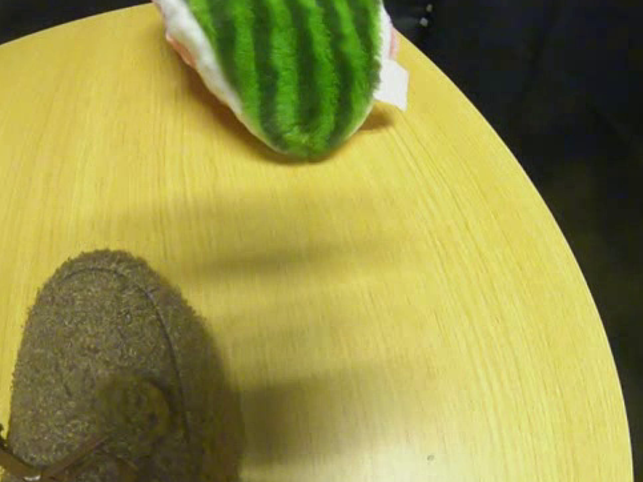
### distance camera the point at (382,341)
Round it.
18 centimeters

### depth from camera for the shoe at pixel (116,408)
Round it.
10 centimeters

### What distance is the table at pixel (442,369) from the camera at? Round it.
17 centimeters

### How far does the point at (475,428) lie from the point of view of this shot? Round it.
16 centimeters

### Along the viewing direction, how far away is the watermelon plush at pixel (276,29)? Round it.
20 centimeters

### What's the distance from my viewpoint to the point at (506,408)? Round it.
16 centimeters

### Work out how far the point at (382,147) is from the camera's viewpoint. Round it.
26 centimeters

